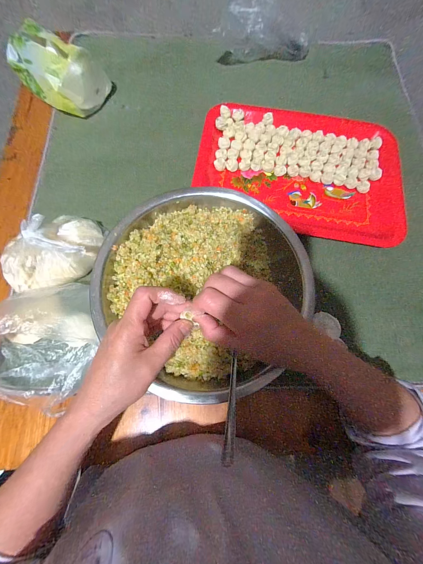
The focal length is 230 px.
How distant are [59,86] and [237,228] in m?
0.41

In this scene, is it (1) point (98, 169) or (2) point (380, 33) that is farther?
(2) point (380, 33)

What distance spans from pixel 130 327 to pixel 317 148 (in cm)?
48.7

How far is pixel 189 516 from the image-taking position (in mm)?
205

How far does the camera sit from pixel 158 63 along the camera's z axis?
52.9cm

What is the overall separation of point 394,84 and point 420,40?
0.09 meters

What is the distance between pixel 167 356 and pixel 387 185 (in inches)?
20.22

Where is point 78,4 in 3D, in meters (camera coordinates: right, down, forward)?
(-0.298, -0.624, 0.517)

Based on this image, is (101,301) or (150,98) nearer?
(101,301)

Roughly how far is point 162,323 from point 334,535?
0.796 ft

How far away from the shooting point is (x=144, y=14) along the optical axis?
0.53 metres

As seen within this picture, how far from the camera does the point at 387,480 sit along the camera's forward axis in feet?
0.75

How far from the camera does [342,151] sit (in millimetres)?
456

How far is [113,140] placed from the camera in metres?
0.45

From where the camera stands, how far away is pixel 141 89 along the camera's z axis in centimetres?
50.3

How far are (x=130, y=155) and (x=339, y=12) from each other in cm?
60.5

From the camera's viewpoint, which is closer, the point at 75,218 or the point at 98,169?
the point at 75,218

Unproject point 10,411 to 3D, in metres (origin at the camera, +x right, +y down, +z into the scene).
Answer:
(-0.285, 0.183, 0.325)

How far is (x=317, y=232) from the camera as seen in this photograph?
41.2cm

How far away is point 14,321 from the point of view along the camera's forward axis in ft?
0.88

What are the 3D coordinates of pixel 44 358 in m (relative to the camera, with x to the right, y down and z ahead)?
(-0.246, 0.113, 0.338)

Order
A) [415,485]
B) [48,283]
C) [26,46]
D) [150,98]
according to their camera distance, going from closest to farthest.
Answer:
[415,485] → [48,283] → [26,46] → [150,98]

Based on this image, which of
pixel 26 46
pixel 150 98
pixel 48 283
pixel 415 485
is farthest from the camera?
pixel 150 98
